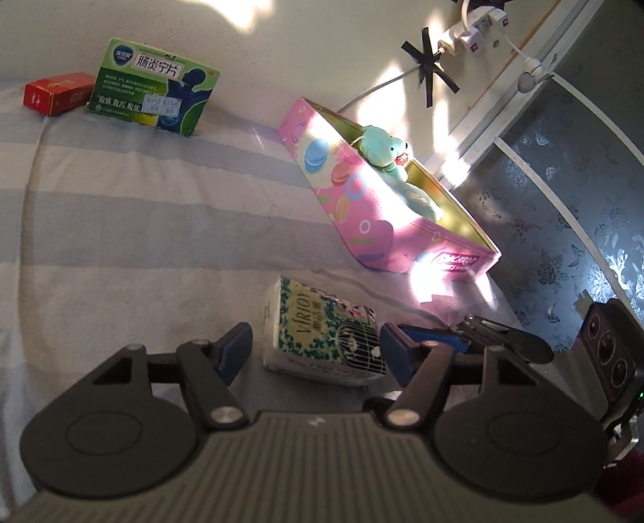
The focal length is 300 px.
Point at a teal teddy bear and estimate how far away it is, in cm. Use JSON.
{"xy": [382, 149], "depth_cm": 48.5}
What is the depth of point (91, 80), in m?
0.21
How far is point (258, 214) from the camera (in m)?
0.25
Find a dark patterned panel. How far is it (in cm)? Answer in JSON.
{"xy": [567, 199], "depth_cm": 52.5}
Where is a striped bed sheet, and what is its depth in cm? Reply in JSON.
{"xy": [141, 225], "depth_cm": 17.2}
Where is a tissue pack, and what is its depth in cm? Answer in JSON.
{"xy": [322, 329], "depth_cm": 16.4}
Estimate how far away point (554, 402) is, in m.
0.05
